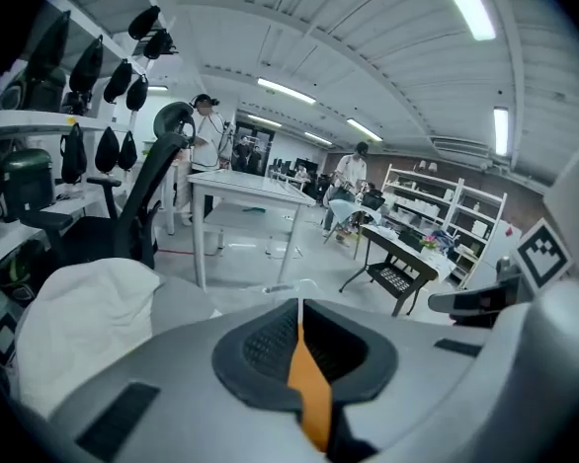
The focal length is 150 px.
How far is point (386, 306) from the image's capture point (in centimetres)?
121.9

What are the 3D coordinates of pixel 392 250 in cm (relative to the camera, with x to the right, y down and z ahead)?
(69.1, 13.1, 87.1)

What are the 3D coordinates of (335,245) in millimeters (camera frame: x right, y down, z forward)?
(745, 229, 2353)

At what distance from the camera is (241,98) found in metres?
3.649

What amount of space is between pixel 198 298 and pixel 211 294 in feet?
1.499

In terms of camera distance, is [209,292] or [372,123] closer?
[209,292]

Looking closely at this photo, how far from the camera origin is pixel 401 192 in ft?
11.810

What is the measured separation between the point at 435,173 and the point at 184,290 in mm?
4875

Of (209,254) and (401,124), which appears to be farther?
(401,124)

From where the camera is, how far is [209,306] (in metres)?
0.593

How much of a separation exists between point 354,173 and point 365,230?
4.537ft

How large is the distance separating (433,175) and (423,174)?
0.261m

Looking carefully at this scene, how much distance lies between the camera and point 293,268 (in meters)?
1.541

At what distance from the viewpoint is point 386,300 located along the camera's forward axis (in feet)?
4.253

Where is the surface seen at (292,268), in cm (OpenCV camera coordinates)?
(3.4, 38.3, 153.6)

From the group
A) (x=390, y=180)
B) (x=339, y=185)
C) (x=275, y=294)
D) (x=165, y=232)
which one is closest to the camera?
(x=275, y=294)

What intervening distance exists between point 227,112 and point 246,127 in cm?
134.4

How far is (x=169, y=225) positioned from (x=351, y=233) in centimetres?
233.2

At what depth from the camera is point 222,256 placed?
1421 mm

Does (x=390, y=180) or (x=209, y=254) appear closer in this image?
(x=209, y=254)

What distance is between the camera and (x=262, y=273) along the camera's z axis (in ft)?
4.394

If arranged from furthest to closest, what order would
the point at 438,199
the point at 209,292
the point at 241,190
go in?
the point at 438,199, the point at 209,292, the point at 241,190

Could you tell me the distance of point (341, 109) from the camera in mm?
3170
